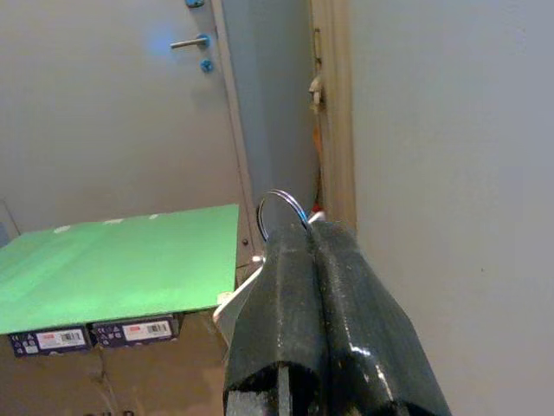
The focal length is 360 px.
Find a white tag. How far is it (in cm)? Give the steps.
Pixel: (152, 329)
Edges: (124, 333), (170, 327)
Size in pixels = √((170 − 124)² + (333 − 327)²) = 46 px
True size ≈ 7.5 cm
Distance = focal length × true size ÷ size in pixels = 360 × 7.5 ÷ 46 = 58.7 cm
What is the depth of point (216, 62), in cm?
127.9
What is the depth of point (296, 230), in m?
0.090
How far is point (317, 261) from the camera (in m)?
0.077
